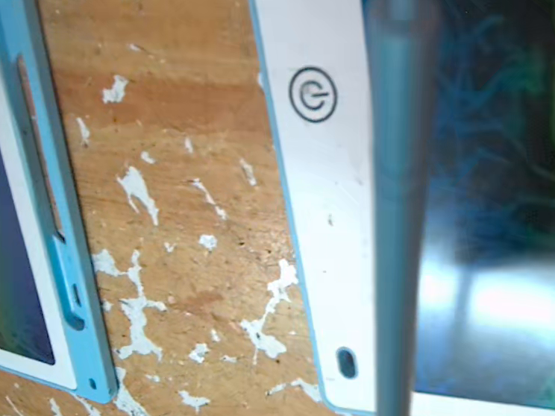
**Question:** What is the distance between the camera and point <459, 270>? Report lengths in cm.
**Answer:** 12

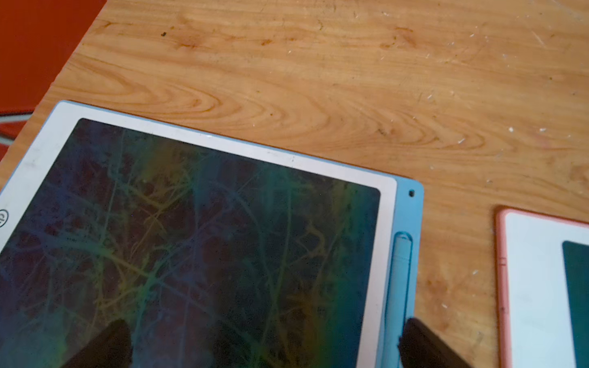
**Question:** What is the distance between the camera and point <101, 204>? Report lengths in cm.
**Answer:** 17

